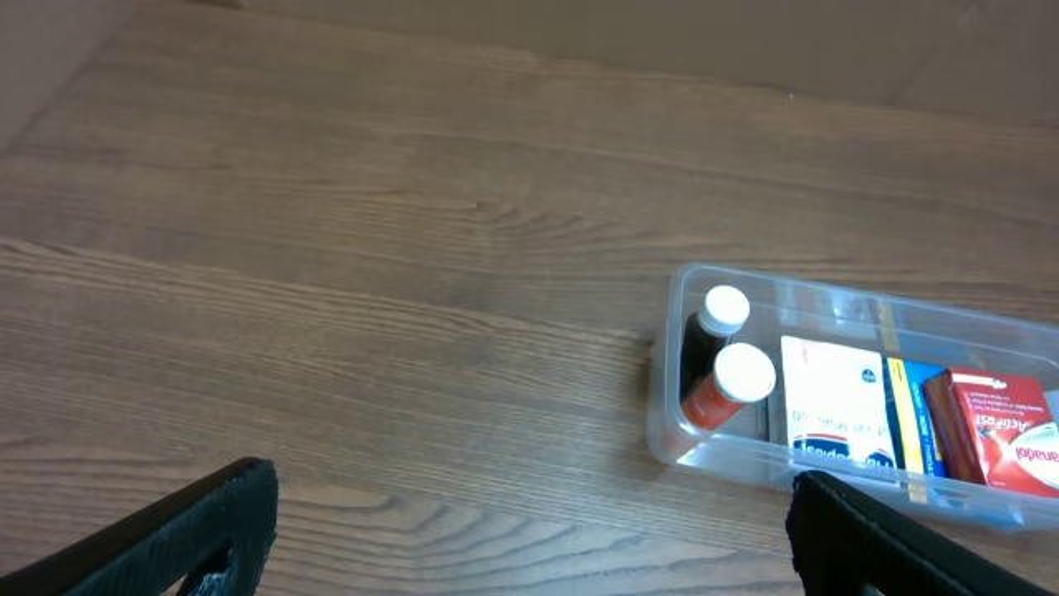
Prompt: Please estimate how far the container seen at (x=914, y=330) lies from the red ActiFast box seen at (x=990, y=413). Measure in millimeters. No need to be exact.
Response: 73mm

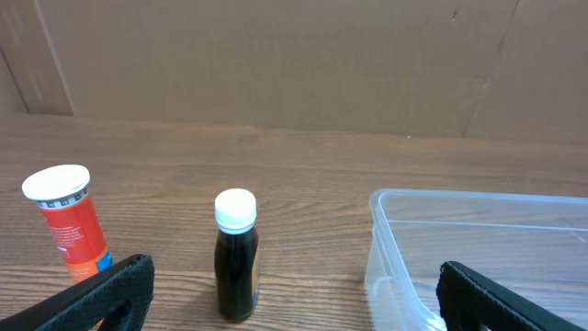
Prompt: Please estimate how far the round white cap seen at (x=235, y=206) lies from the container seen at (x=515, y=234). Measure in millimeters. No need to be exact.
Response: 263mm

